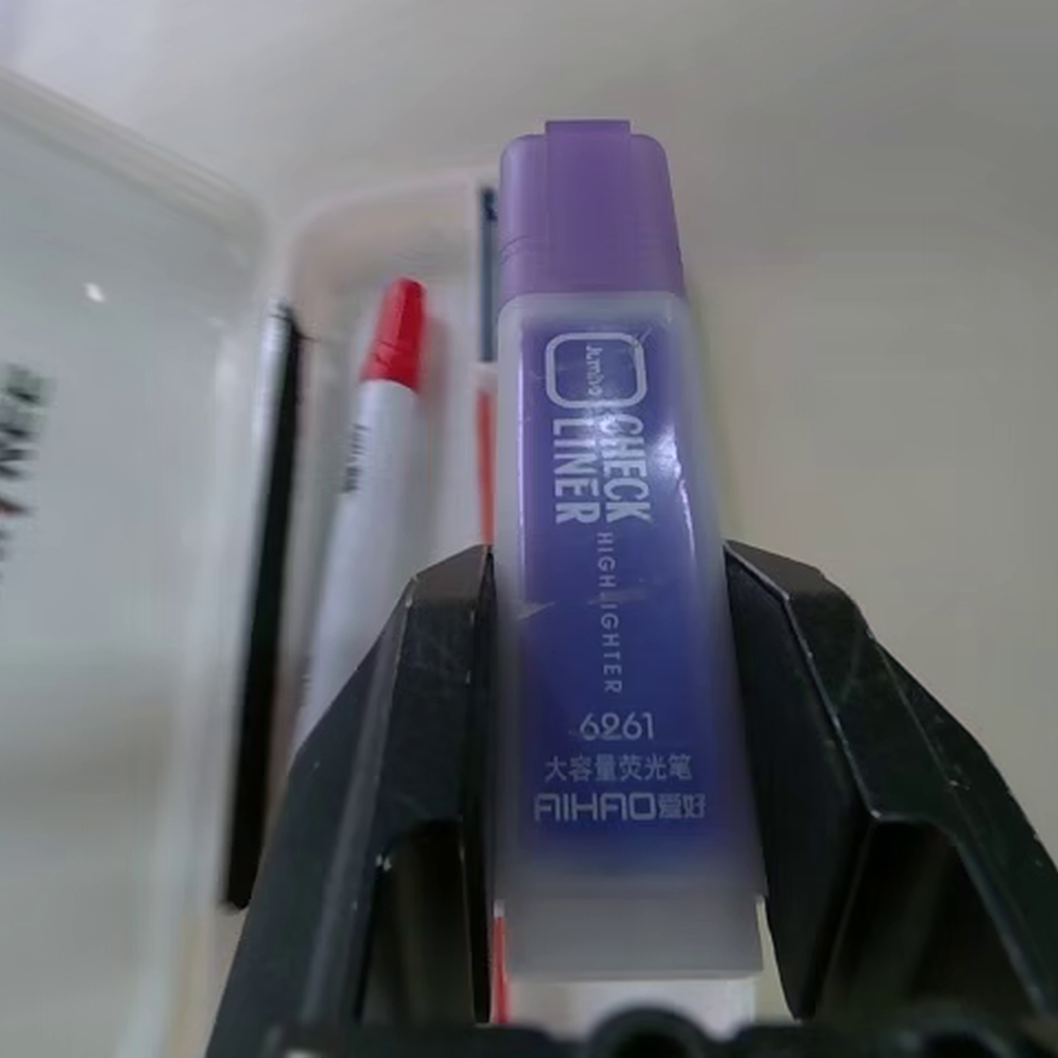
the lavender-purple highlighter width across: 1 inch
